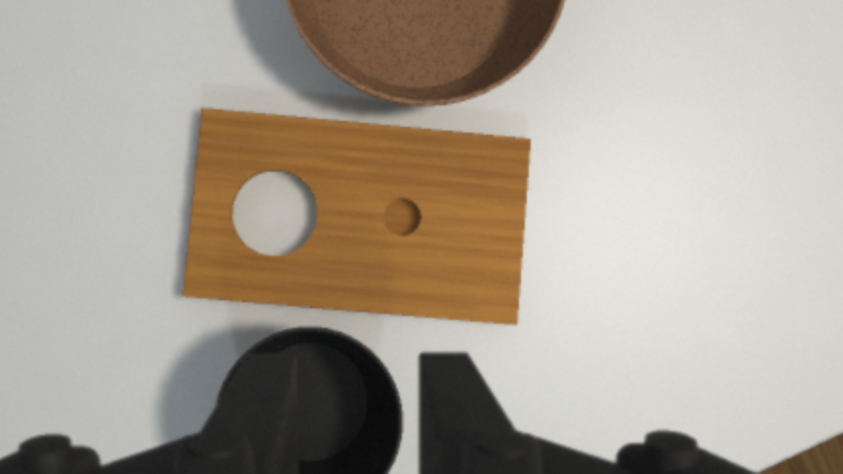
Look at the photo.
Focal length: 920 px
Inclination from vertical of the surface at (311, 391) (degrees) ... 90
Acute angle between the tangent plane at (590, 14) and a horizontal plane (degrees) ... 0
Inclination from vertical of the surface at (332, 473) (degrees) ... 16
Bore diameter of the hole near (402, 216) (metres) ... 0.016
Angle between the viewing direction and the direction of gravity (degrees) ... 7
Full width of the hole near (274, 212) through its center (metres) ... 0.037
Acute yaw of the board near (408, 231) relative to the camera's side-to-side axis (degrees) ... 5
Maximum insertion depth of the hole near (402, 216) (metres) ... 0.007
